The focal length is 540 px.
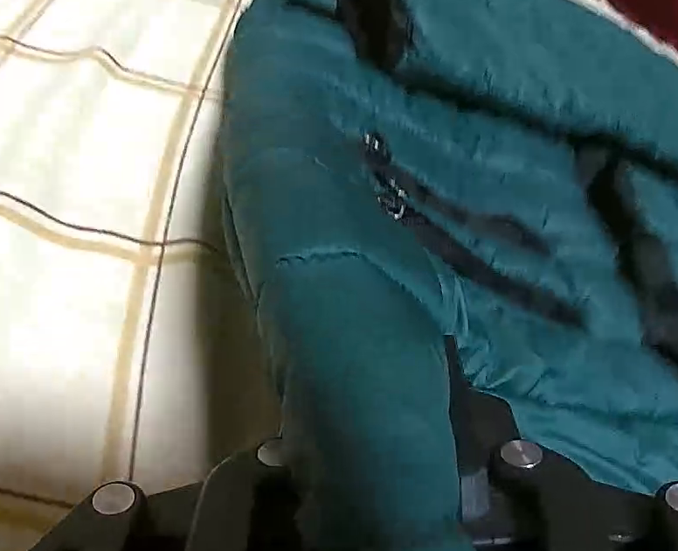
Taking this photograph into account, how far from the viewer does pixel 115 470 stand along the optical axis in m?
0.142

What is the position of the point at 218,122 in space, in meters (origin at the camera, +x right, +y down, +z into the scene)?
(-0.057, -0.069, 0.238)

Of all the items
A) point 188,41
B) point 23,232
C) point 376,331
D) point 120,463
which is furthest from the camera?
point 188,41

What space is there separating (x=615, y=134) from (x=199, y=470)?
11.91 inches

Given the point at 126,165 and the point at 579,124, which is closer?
the point at 126,165

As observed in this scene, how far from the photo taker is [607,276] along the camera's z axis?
0.237 m

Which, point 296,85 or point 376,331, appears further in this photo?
point 296,85

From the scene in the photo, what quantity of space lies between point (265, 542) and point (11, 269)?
13.8 centimetres

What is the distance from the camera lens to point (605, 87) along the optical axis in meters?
0.313

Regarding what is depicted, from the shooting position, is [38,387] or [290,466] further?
[38,387]

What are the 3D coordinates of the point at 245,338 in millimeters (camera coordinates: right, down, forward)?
(-32, 22, 184)

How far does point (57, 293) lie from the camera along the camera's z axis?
163mm

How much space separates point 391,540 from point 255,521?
0.78 inches

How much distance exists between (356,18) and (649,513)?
275mm

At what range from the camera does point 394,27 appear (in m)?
0.258

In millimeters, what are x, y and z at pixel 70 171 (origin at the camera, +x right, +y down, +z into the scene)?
(-106, -38, 190)

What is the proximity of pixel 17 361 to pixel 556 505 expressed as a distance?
0.152 metres

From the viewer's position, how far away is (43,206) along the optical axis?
177 mm

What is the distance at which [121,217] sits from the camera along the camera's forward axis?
0.623 feet

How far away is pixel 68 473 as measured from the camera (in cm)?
13.5

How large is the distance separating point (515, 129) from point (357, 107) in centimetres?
10.1

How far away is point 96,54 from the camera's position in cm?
23.0

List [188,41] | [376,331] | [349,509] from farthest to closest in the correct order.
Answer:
[188,41] > [376,331] > [349,509]
